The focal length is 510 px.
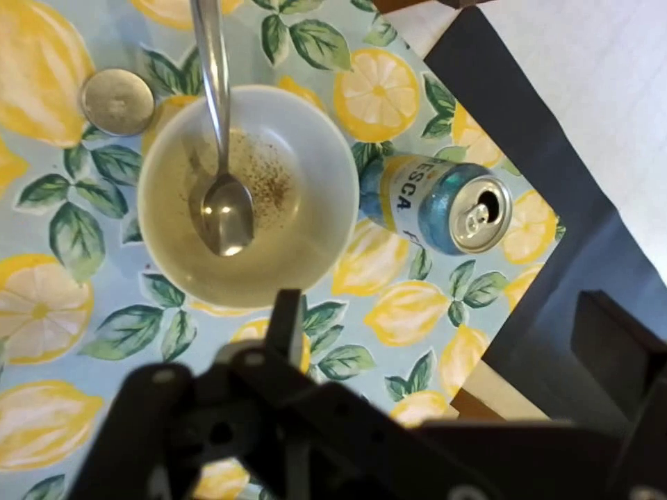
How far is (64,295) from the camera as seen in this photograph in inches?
13.88

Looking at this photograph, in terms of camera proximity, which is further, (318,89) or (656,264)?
(656,264)

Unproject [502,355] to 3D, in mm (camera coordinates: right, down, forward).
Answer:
(579, 363, 1731)

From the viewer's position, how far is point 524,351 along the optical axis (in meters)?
1.768

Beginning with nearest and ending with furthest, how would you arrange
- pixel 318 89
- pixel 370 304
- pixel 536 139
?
pixel 318 89 < pixel 370 304 < pixel 536 139

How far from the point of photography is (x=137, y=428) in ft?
0.305

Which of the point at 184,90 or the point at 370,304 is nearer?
the point at 184,90

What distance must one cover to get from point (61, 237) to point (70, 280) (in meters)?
0.030

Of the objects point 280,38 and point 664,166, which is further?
point 664,166

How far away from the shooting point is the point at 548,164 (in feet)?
5.111

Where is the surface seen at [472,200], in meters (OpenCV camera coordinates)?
(0.090, -0.032, 0.330)

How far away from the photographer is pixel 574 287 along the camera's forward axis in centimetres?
177.1

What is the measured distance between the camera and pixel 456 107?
45.0 centimetres

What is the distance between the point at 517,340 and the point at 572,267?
315 mm

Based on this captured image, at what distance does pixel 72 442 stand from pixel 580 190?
1.650m

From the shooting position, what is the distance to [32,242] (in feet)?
1.103

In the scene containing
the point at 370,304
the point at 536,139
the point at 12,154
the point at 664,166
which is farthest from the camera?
the point at 664,166

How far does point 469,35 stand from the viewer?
132.5 centimetres

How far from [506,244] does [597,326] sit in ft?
1.251

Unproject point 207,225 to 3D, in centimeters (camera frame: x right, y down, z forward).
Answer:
(-9.1, -1.8, 37.0)

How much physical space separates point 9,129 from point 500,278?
436mm

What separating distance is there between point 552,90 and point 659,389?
5.228 feet

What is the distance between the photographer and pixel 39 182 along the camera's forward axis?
33.0 cm
